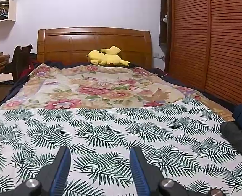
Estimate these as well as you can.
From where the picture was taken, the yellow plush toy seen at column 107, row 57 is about 193.8 cm away.
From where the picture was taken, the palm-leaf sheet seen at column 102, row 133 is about 66.5 cm away.
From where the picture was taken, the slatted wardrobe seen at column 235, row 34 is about 92.8 cm away.
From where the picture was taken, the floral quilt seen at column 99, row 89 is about 128.9 cm away.
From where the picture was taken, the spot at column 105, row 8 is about 202.0 cm away.
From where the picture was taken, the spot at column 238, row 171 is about 42.5 cm away.
